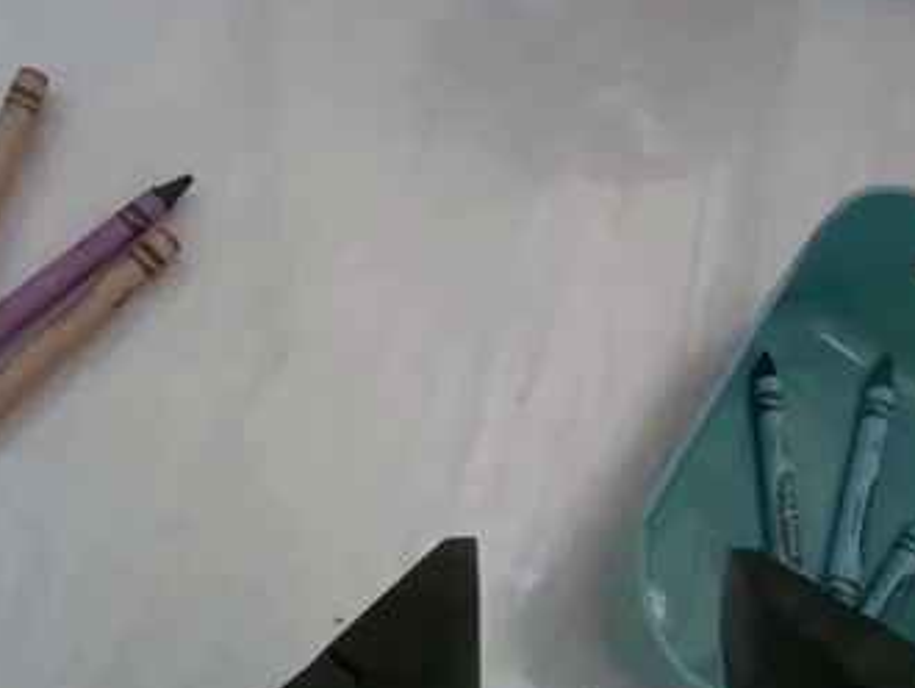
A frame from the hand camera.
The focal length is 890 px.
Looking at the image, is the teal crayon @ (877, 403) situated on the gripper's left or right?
Looks like right.
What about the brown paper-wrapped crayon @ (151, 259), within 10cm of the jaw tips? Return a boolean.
false
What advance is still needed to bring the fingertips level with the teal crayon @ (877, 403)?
Approx. 17.8cm.
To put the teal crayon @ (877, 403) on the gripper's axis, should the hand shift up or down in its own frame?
It's down.
